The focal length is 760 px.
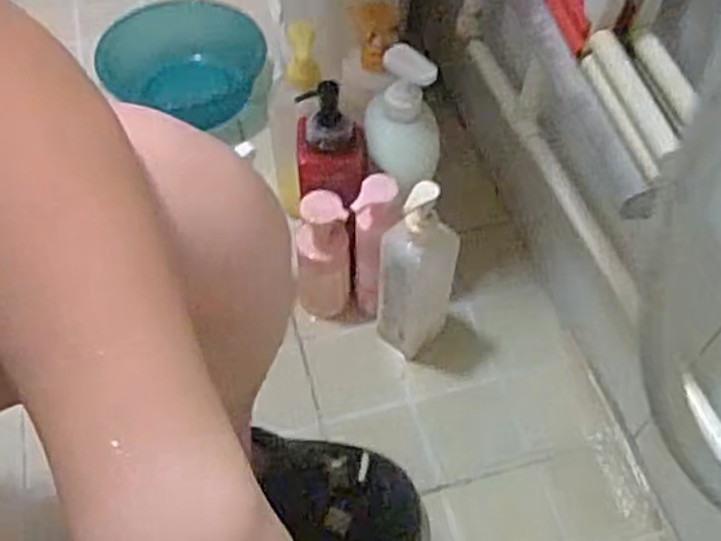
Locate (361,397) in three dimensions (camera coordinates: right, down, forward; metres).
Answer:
(0.001, 0.137, 0.821)

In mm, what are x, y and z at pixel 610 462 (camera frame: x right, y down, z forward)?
(253, 194, 768)

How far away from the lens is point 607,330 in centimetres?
82.1

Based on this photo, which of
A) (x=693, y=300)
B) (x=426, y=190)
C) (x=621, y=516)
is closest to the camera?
(x=693, y=300)

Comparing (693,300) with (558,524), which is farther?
(558,524)

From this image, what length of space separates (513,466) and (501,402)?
70 mm

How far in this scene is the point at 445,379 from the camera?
832 mm

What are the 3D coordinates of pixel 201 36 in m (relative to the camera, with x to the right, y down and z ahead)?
(-0.220, -0.324, 1.053)

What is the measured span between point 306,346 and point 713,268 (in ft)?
1.417

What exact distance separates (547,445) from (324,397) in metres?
0.238

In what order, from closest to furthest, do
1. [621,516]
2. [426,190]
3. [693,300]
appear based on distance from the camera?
1. [693,300]
2. [426,190]
3. [621,516]

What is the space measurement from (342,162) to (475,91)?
21.9 centimetres

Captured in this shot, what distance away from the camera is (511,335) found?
849 millimetres

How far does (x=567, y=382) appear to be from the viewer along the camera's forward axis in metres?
0.812

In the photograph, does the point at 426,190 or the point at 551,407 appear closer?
the point at 426,190

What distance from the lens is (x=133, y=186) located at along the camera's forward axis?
0.284 m

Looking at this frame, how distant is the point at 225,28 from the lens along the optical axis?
3.423ft

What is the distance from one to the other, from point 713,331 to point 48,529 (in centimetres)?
65.9

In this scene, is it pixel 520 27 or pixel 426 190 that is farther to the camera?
pixel 520 27

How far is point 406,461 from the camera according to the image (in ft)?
2.558

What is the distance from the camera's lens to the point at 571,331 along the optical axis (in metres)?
0.835

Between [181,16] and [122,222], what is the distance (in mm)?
855

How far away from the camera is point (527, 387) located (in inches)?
32.16
